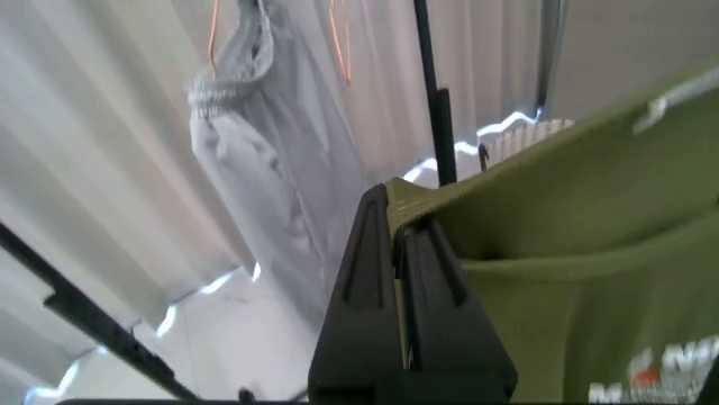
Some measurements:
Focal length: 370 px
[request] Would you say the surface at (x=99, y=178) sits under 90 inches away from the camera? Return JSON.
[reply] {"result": true}
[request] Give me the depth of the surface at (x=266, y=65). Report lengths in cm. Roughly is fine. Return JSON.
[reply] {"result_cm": 48}
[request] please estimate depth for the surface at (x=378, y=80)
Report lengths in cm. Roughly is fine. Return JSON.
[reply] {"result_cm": 136}
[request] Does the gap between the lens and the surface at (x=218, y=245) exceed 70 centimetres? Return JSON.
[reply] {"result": true}
